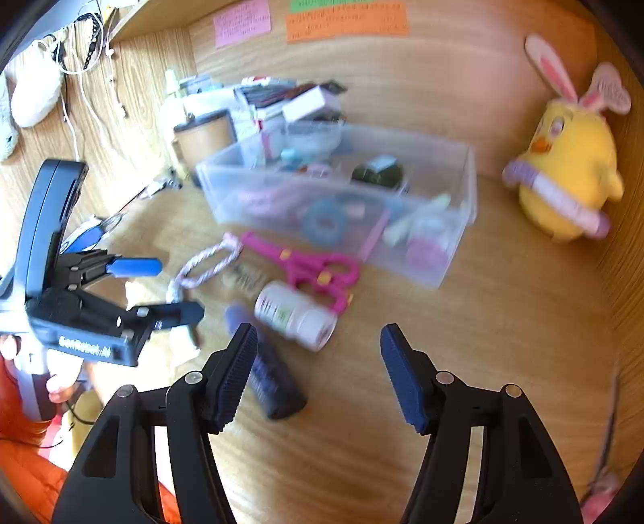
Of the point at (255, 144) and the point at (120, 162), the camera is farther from the point at (120, 162).
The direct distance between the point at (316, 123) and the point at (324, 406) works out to 335 mm.
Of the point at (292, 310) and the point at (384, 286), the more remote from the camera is the point at (384, 286).
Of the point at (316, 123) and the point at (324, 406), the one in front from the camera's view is the point at (324, 406).
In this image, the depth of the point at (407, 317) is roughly 174 mm.
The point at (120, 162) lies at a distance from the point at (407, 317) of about 556 mm.
